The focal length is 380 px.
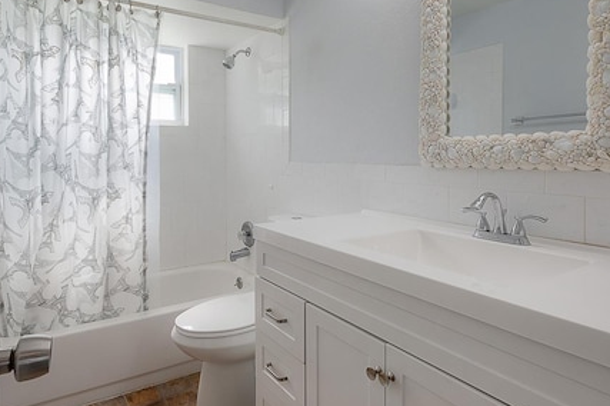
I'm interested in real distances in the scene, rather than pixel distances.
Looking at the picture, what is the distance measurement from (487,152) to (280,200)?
1362 mm

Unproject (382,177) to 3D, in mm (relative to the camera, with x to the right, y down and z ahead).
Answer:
(332, -113, 1655)

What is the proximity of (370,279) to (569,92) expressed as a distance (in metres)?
0.77

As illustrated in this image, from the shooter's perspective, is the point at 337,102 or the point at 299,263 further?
the point at 337,102

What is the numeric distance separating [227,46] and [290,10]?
3.11 feet

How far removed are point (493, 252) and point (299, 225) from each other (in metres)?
0.63

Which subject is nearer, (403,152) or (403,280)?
(403,280)

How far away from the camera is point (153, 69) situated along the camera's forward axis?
2.07 metres

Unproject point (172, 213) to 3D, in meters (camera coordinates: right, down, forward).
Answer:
(-1.02, 0.07, 2.96)

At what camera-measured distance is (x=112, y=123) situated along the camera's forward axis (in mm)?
1971

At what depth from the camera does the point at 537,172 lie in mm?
1146

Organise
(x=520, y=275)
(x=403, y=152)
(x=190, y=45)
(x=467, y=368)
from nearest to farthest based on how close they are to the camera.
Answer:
(x=467, y=368) → (x=520, y=275) → (x=403, y=152) → (x=190, y=45)

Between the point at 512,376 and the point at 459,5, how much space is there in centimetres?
120

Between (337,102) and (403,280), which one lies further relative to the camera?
(337,102)

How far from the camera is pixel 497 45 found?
122 centimetres

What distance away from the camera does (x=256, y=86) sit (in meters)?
2.66

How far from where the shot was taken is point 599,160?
991 mm

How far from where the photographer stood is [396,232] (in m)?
1.31

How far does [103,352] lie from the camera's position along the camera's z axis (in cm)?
193

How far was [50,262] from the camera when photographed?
6.24 ft

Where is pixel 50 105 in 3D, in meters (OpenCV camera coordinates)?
(-1.22, -0.47, 1.80)

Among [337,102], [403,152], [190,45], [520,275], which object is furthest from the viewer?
[190,45]

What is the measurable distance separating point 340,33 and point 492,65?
83 centimetres
